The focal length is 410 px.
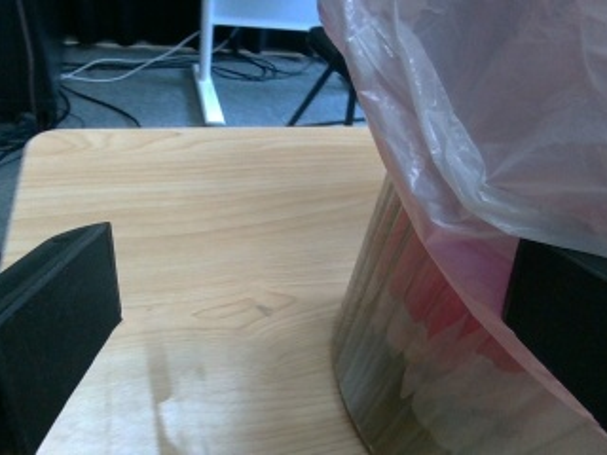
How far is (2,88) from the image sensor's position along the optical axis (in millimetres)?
1075

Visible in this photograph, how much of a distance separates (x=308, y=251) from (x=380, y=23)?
18.9 centimetres

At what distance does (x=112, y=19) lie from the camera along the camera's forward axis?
172.0 centimetres

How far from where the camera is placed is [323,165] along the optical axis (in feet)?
1.192

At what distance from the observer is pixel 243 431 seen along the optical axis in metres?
0.188

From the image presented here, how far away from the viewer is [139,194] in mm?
288

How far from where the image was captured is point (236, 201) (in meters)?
0.304

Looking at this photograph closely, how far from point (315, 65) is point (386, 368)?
209.9 centimetres

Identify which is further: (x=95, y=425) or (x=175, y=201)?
(x=175, y=201)

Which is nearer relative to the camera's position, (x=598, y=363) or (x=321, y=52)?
(x=598, y=363)

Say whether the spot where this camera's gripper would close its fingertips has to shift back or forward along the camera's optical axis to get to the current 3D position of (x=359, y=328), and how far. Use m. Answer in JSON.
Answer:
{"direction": "forward", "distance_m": 0.078}

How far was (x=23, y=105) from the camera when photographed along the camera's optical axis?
1.137 m

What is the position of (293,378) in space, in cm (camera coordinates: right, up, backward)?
(-0.6, -7.8, -21.3)

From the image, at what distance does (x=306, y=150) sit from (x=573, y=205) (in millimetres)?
303

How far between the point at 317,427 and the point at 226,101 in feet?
5.287

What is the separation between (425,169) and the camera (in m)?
0.100

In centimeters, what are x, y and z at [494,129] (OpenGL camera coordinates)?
(4.2, 2.2, -9.5)

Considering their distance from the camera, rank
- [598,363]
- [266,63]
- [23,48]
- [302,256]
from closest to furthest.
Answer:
[598,363] < [302,256] < [23,48] < [266,63]

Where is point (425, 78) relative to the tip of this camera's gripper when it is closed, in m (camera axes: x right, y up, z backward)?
(0.029, 0.044, 0.011)

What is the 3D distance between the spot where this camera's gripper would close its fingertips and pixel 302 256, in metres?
0.164

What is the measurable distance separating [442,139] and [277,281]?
0.175 metres

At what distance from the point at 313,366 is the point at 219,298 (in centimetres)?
6.6

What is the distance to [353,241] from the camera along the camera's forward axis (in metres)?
0.298

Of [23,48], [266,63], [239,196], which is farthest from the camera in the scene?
[266,63]

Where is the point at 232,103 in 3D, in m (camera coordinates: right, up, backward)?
(-0.291, 0.505, -1.656)

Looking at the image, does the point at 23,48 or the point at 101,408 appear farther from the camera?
the point at 23,48

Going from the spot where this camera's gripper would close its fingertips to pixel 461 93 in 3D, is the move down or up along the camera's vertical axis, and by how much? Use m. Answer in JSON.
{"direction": "up", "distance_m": 0.039}
